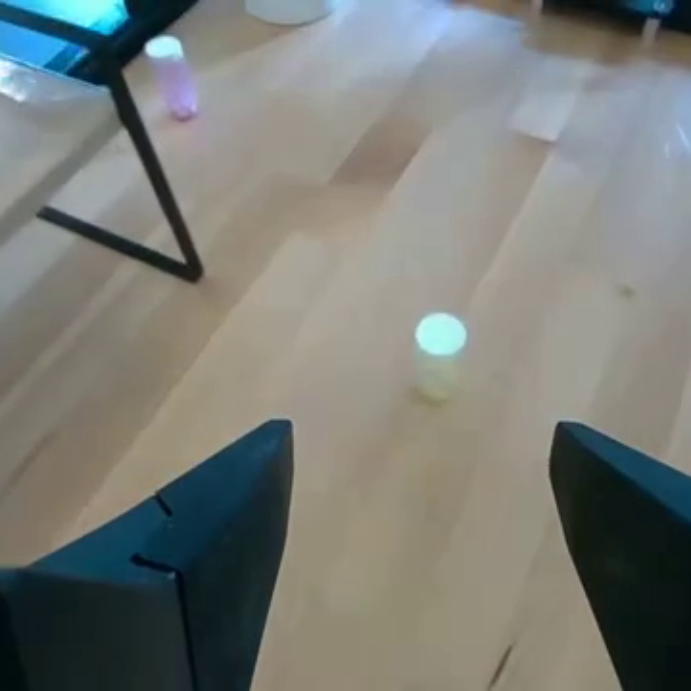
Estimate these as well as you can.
Operator: How far in front of the tool tip does the bottle near (438, 356) sit along the gripper's pointing direction, ignoring sideways offset?
Robot: 21.7 centimeters
Operator: Where does the bottle near (438, 356) sit laterally compared with the fingertips?
Robot: right by 2.9 centimeters
